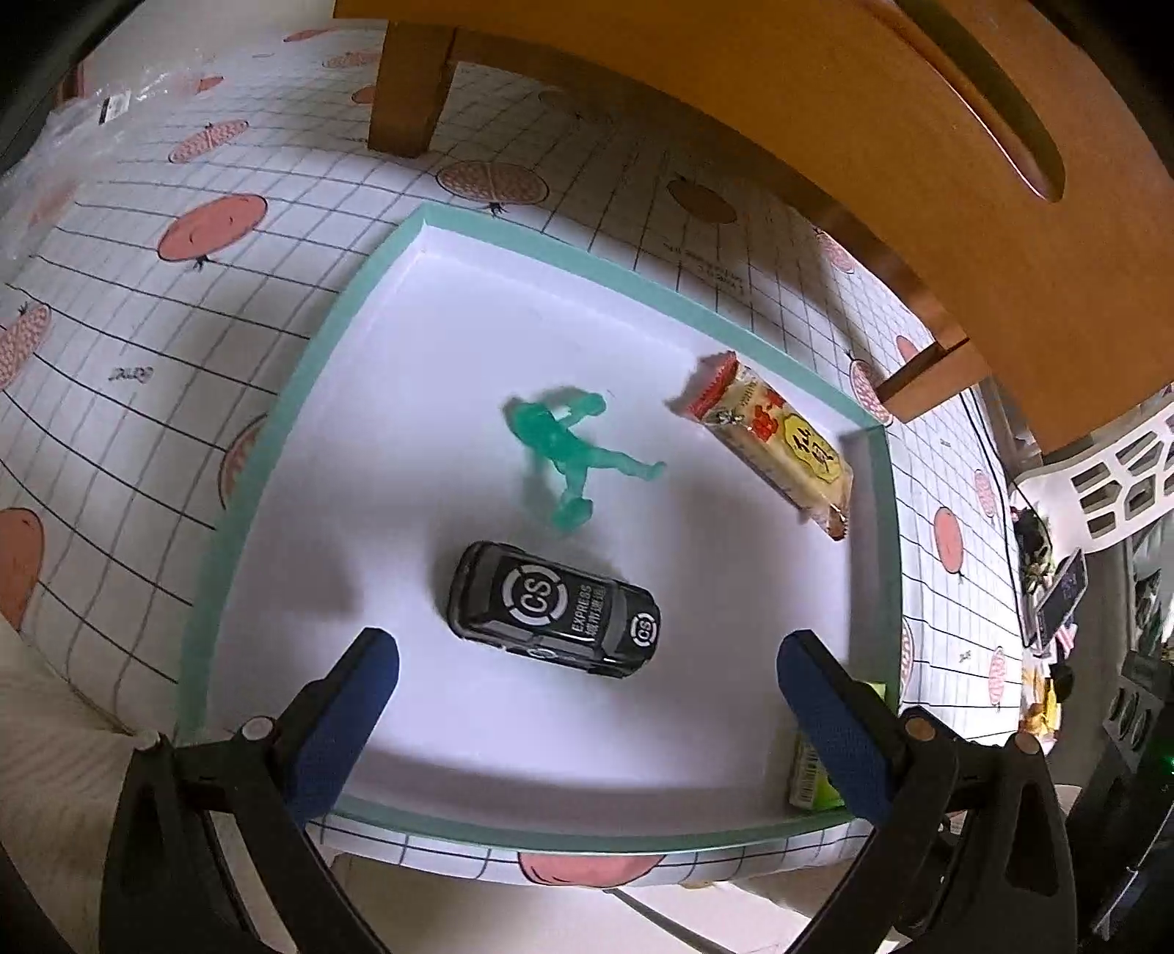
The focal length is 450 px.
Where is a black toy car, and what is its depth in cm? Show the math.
Position in the image: (555, 610)
Edges: (451, 582), (659, 643)
Apparent span = sqrt((659 - 451)^2 + (643 - 582)^2) = 217 px
Real span: about 7.1 cm
Distance = focal length * real span / apparent span = 450 * 7.1 / 217 = 14.7 cm
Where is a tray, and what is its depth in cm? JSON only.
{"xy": [250, 470], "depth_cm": 12.2}
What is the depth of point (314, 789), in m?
0.057
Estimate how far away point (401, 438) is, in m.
0.154
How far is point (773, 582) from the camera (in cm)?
19.3
